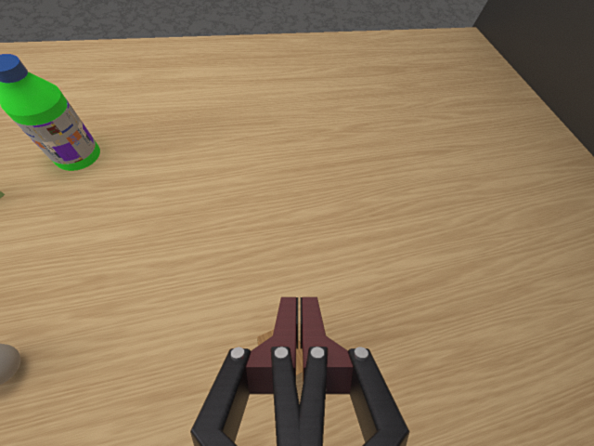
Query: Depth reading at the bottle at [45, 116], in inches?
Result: Close to 13.3in.
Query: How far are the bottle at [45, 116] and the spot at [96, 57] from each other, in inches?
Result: Roughly 10.8in.
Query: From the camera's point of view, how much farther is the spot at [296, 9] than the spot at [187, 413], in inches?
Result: Roughly 69.6in farther from the camera.
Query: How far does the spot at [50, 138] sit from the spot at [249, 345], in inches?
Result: About 13.8in, straight-line.
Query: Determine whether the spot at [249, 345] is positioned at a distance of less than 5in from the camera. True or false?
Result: false
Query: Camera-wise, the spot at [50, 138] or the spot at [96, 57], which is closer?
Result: I'd say the spot at [50, 138].
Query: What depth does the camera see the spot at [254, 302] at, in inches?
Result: Maybe 13.9in.
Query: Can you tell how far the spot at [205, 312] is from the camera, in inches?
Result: I'd say 13.4in.
